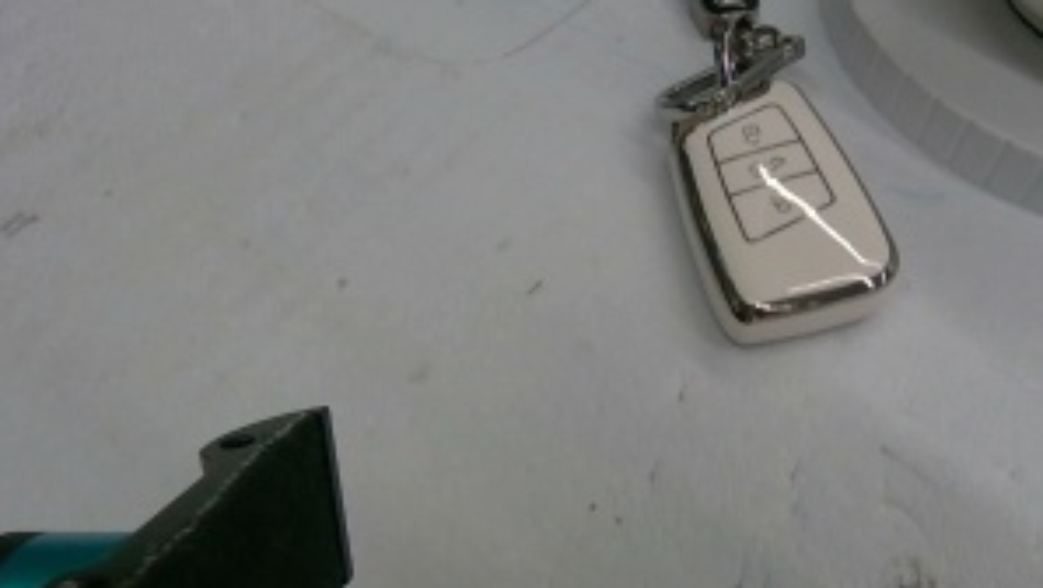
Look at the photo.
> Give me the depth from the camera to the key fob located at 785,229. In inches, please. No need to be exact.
6 inches.
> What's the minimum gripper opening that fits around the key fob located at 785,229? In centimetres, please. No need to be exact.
4 centimetres.
